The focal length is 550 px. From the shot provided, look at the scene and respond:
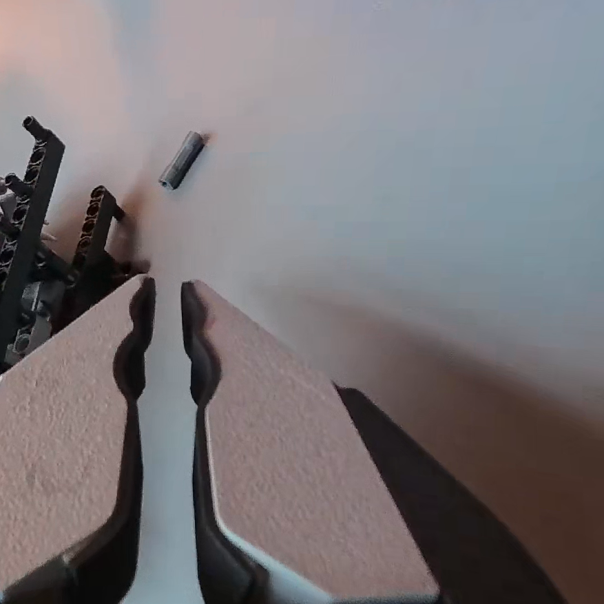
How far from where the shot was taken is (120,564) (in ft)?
0.22

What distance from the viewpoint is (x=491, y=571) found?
0.07 meters

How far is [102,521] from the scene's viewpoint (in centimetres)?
6.6

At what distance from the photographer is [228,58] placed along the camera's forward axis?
24.9 centimetres

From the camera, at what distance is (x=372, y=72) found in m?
0.22

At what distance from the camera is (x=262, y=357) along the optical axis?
10.3cm

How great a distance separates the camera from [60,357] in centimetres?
9.3
